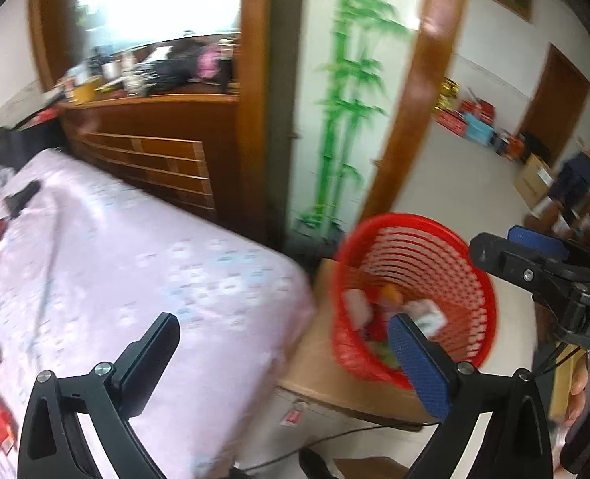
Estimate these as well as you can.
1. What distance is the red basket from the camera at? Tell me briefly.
Looks like 352 mm.
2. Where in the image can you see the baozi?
No baozi in view, so I can't say.
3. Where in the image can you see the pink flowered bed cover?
x=126, y=273
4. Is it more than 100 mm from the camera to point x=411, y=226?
Yes
